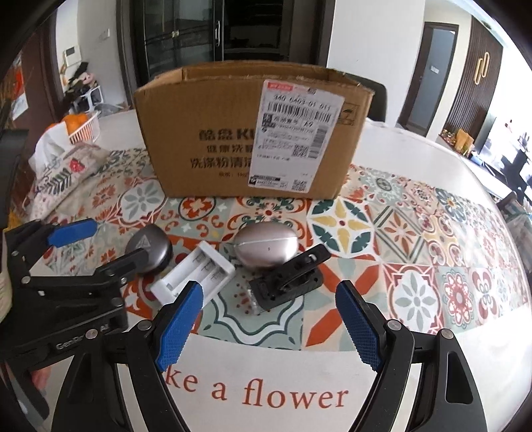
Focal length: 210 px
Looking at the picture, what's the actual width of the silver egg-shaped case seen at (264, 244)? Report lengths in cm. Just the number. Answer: 6.2
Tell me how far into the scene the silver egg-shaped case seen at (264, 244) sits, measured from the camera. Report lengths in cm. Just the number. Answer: 18.7
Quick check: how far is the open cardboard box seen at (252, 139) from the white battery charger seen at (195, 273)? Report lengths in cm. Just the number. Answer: 14.4
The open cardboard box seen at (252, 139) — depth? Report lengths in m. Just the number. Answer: 0.191
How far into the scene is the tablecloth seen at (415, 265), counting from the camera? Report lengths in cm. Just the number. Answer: 21.0
